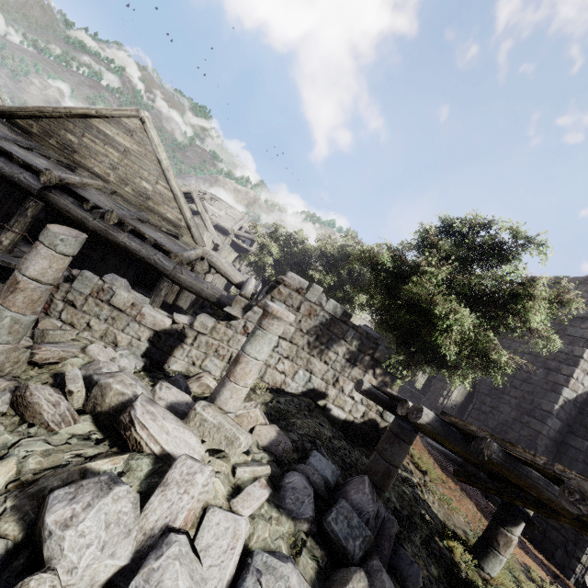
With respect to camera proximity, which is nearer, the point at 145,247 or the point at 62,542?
the point at 62,542

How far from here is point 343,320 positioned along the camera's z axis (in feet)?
26.9

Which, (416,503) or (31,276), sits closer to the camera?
(31,276)

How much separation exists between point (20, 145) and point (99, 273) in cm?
444

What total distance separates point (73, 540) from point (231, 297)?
7.41m

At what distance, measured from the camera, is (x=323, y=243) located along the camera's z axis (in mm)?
21984

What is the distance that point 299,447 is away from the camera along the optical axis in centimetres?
570

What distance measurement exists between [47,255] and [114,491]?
330 cm

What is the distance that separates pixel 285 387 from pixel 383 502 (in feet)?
11.1

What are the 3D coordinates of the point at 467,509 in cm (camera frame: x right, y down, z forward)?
(533, 664, 905)

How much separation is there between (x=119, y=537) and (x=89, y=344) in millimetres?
4607

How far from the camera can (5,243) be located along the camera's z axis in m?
8.20

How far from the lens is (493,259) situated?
8.35 metres

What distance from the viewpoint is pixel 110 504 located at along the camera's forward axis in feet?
9.32

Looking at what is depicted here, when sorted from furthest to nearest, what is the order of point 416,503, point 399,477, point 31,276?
1. point 399,477
2. point 416,503
3. point 31,276

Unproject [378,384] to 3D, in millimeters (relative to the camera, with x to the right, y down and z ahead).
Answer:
(2462, 2621, 8516)

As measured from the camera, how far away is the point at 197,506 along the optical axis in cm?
325

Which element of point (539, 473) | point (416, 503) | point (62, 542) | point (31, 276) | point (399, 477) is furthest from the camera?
point (399, 477)

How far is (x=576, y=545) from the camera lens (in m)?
9.64

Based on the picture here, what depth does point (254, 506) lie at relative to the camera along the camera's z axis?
3732 millimetres

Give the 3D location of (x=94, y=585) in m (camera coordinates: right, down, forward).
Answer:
(-1.73, 2.53, 2.55)

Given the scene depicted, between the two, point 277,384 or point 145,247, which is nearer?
point 277,384

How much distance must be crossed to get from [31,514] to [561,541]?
15.0 meters
